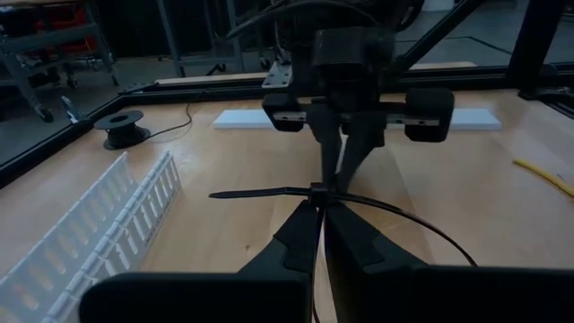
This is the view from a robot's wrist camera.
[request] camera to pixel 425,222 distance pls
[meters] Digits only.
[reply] 0.250
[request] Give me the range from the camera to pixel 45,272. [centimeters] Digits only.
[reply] 19.9
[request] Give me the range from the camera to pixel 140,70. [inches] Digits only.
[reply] 145.2
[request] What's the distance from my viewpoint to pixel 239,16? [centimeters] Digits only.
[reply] 254.4
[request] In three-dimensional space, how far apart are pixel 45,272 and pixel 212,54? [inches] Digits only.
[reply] 137.1
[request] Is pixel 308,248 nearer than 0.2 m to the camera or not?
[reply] yes
